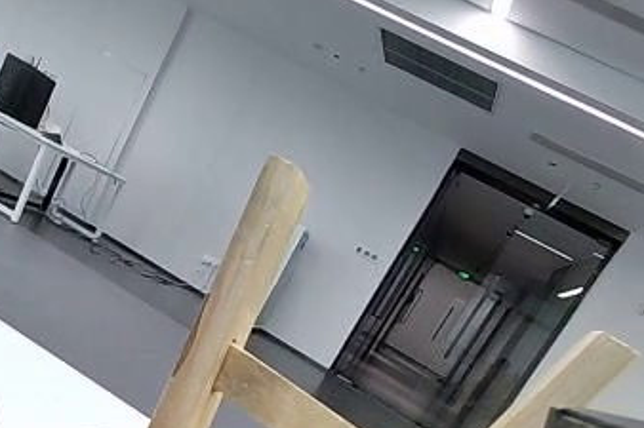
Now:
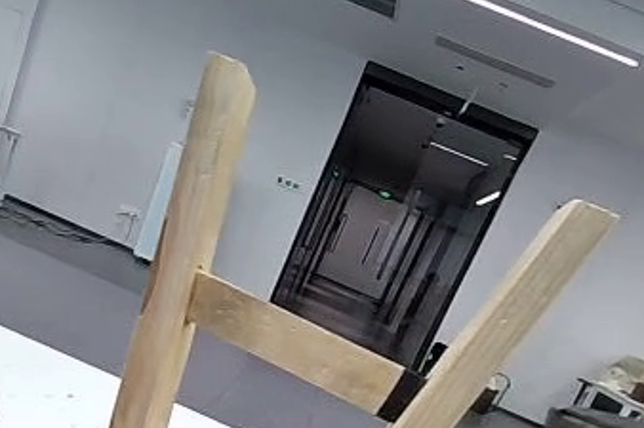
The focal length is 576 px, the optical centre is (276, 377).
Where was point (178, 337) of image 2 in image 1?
[203, 404]
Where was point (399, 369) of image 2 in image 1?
out of view
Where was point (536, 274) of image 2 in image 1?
[550, 398]
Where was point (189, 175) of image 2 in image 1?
[236, 260]
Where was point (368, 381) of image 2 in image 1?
out of view
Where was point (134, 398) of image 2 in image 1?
out of view
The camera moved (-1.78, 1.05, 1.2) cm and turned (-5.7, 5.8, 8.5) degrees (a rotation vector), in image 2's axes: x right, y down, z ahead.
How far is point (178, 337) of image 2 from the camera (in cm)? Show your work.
Same point in image 1: (203, 404)
Lens distortion: small
Corrected for the turn = (203, 404) rotated by (5.7, -5.8, -8.5) degrees = (144, 362)
Parallax in x = 144 − 178 = -34 px
Pixels from centre = 144 − 276 = -132 px
Depth = (focal length × move right − pixels from centre × move ahead) / parallax = (576 × (-1.78) − (-132) × 1.2) / (-34) = (-1025.28 − (-158.4)) / (-34) = -866.88 / (-34) = 25.5 cm
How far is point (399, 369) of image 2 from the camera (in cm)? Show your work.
Same point in image 1: out of view, so can't triangulate
Depth by eye ≈ 25.0 cm
